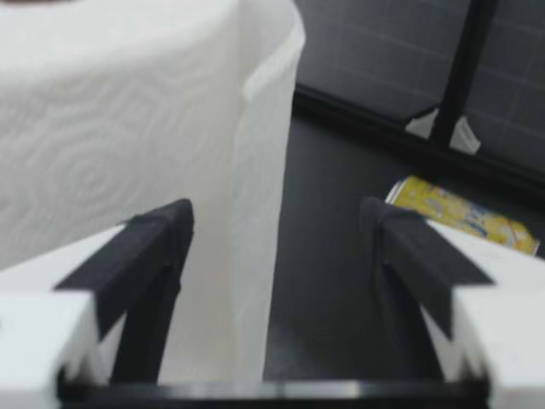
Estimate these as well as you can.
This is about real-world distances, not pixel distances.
Q: distance from the spot at pixel 437,208 to the spot at pixel 486,27? No need to be exact.
A: Around 19 cm
Q: distance from the spot at pixel 513,193 to the spot at pixel 354,302? No need to be exact.
A: Around 23 cm
Q: distance from the spot at pixel 387,61 to the spot at pixel 492,35? No need to be exact.
A: Around 11 cm
Q: So how far away from us is the spot at pixel 354,302 in this picture? No need to be exact.
A: Around 44 cm
Q: Tell me: the spot at pixel 486,27 or the spot at pixel 383,118, which is nearer the camera?
A: The spot at pixel 486,27
